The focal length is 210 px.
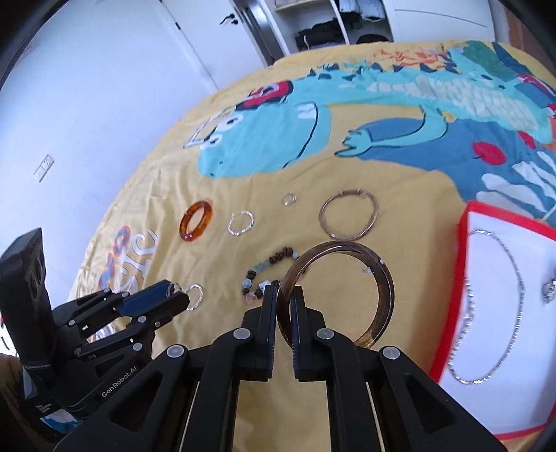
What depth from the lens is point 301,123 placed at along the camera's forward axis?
14.87 inches

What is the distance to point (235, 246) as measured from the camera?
0.279 meters

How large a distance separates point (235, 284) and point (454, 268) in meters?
0.241

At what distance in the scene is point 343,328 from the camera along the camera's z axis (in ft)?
0.582

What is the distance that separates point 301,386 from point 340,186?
231 millimetres

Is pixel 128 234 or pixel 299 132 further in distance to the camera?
pixel 128 234

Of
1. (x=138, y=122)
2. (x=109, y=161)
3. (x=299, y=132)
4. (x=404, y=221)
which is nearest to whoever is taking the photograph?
(x=404, y=221)

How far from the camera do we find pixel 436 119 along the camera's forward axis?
0.251 meters

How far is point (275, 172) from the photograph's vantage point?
31.6cm

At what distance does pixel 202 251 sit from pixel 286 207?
13.9cm

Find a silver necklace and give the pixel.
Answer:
(511, 313)

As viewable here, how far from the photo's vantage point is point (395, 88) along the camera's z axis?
34.5cm

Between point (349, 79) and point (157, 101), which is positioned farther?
point (157, 101)

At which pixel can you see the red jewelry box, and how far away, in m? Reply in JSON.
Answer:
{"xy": [464, 271], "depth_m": 0.125}

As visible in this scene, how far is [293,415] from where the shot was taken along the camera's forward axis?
0.146 metres

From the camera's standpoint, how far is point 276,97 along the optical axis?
1.644 ft

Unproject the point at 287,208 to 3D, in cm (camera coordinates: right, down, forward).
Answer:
(0.6, -3.7, 27.8)

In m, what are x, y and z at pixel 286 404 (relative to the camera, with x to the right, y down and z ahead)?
(0.004, 0.156, 0.155)

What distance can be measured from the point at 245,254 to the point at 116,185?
65.65 inches

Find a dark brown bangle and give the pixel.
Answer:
(380, 296)
